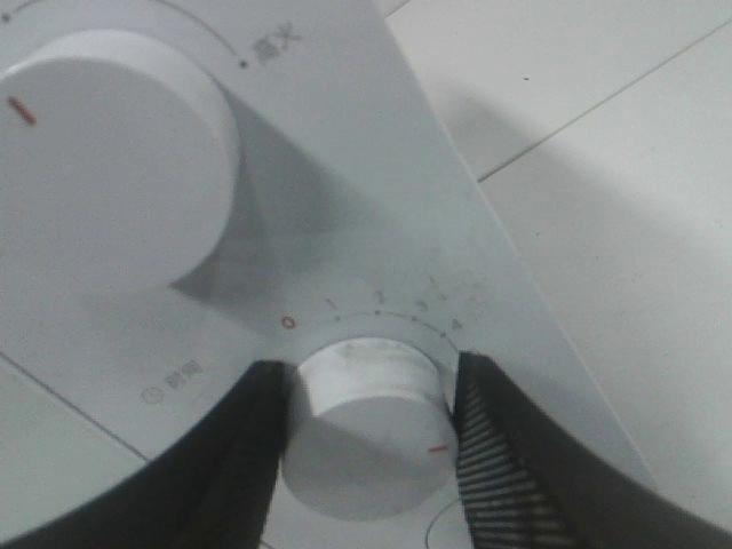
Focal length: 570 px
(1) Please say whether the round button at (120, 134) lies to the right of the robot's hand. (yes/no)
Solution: no
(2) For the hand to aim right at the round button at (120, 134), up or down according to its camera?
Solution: Direction: up.
